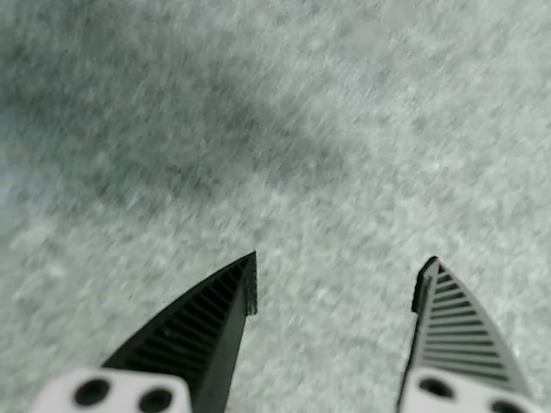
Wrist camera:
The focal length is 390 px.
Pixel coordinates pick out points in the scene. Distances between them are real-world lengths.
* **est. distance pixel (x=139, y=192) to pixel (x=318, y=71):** 8.2 cm
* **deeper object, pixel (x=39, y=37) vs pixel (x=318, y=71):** Pixel (x=318, y=71)
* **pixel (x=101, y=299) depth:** 13.6 cm
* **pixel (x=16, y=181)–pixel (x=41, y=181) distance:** 0.8 cm
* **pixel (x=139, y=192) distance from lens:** 13.9 cm
